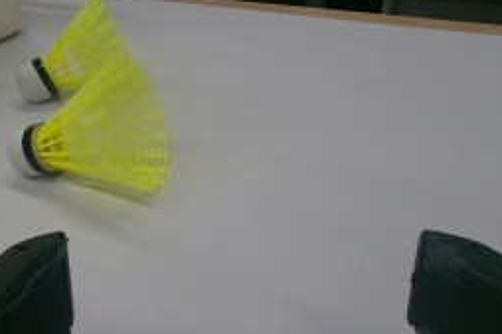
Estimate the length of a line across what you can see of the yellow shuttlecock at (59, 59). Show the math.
Real size ≈ 8.1 cm
Edges: (19, 91), (112, 20)
Size in pixels = √((112 − 19)² + (91 − 20)²) = 117 px
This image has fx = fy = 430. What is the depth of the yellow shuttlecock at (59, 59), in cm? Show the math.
Distance from the camera = focal length × real size ÷ size in pixels = 430 × 8.1 ÷ 117 = 29.8 cm
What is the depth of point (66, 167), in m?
0.21
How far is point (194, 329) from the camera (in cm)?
15.7
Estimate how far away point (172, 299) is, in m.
0.17
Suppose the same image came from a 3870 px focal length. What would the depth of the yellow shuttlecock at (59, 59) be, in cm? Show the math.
Distance from the camera = focal length × real size ÷ size in pixels = 3870 × 8.1 ÷ 117 = 267.9 cm
